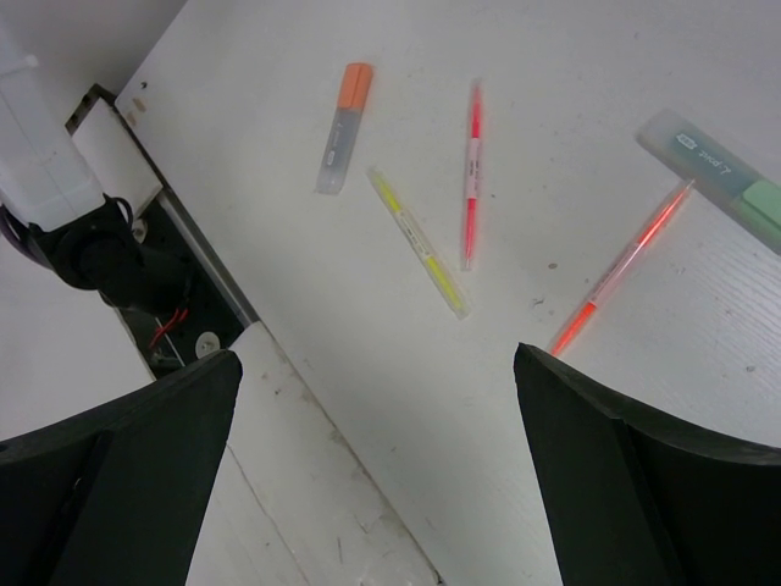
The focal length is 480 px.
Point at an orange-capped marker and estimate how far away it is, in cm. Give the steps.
Position in the image: (343, 128)
Edges: (325, 193), (361, 63)
Apparent size = sqrt((361 - 325)^2 + (193 - 63)^2) = 135 px
Real size: about 11.8 cm
Depth = focal length * real size / apparent size = 480 * 11.8 / 135 = 42.0 cm
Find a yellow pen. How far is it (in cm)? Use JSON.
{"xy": [417, 242], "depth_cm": 38.1}
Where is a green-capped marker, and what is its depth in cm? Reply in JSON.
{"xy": [720, 177], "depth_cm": 29.3}
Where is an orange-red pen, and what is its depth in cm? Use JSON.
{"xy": [576, 325], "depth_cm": 32.1}
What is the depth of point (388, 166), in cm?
40.5
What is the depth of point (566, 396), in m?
0.10
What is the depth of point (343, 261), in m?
0.41
